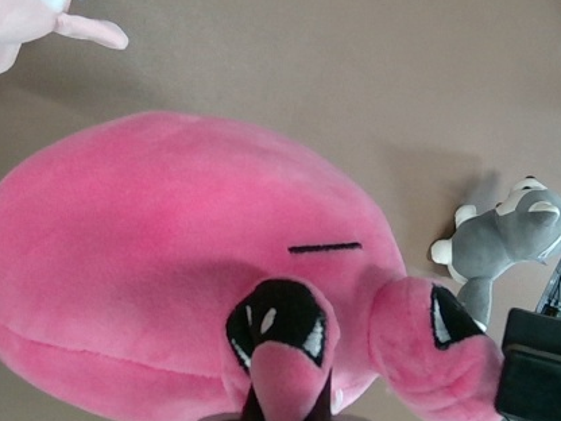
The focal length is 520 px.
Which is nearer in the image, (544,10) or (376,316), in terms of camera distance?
(376,316)

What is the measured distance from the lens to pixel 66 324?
181 mm

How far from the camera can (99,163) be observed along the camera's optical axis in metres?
0.198

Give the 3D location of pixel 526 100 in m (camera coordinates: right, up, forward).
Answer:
(0.402, 0.180, 0.823)

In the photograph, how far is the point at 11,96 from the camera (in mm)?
451

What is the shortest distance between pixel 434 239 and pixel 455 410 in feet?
2.013

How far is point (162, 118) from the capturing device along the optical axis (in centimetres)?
21.6

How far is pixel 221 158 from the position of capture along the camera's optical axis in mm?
200

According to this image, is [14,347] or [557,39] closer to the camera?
[14,347]

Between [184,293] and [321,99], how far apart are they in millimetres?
465

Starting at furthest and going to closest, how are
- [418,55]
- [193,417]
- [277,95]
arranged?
[418,55] > [277,95] > [193,417]

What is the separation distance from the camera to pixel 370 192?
0.692 meters

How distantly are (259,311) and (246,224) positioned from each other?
0.048 metres

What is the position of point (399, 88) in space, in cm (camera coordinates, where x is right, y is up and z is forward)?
(15.6, 15.9, 67.3)

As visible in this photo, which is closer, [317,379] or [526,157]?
[317,379]

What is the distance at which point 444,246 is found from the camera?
2.567 ft

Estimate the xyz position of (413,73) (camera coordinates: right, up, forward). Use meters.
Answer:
(0.176, 0.181, 0.679)

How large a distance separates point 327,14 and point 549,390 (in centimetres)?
48.9

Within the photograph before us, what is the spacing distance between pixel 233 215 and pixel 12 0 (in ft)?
0.672

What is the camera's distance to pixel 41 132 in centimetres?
46.9

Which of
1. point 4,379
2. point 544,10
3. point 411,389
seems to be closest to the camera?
point 411,389

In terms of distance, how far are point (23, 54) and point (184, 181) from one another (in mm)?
329

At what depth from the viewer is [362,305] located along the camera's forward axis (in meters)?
0.206
